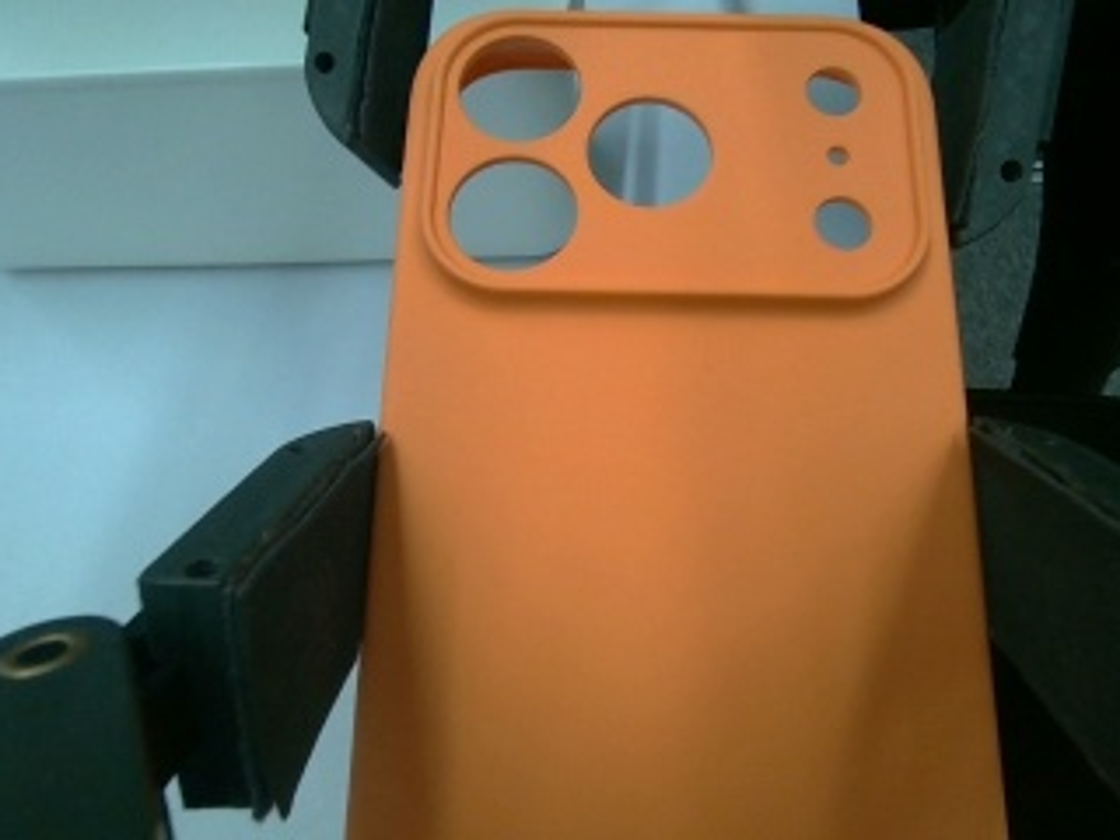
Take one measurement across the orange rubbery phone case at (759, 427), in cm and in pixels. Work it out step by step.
Real size ~ 6.6 cm
Edge pixels: (386, 427), (964, 427)
Size in the image = 964 - 386 = 578 px
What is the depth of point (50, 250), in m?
0.307
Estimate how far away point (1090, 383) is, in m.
0.451
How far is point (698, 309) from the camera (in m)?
0.089
